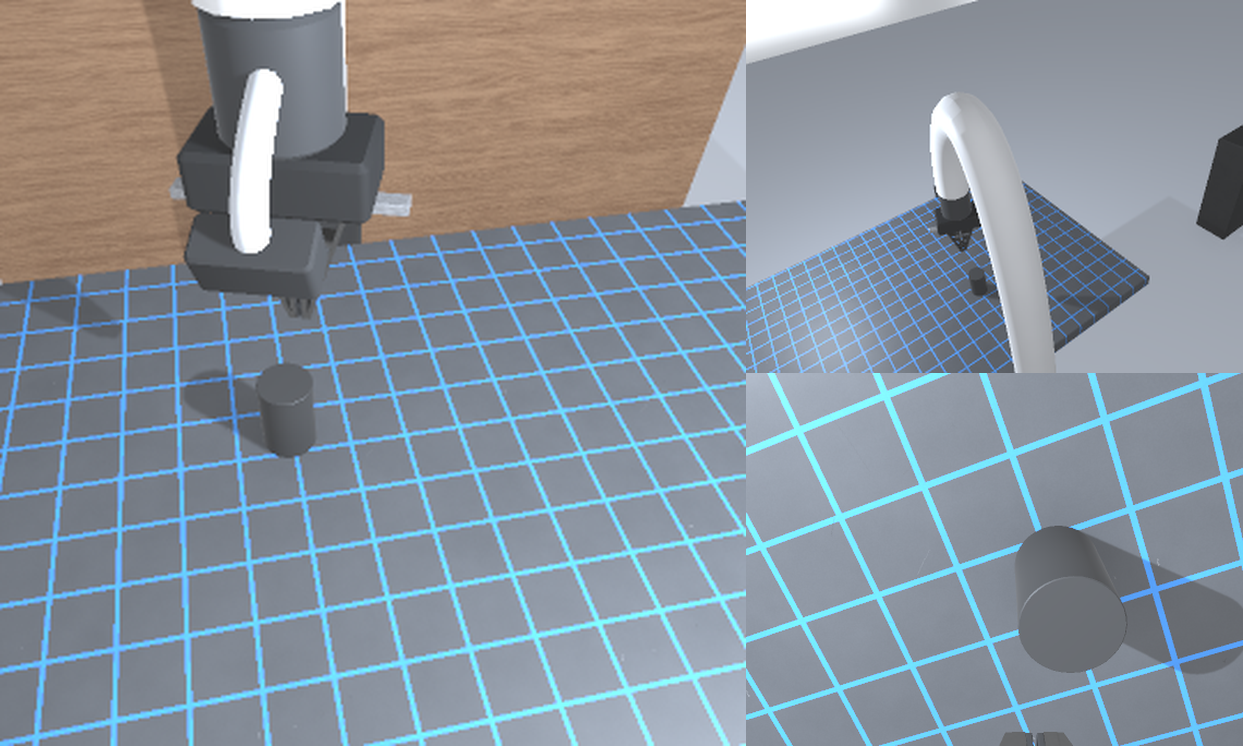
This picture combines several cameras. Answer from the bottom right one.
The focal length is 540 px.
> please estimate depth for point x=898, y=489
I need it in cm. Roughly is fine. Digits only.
22
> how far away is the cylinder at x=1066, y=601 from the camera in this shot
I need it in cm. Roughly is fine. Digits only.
18
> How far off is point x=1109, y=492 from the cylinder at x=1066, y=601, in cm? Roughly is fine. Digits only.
6
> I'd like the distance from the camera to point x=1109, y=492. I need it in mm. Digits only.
222
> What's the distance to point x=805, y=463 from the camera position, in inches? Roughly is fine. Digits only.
9
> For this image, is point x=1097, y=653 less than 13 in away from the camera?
Yes.
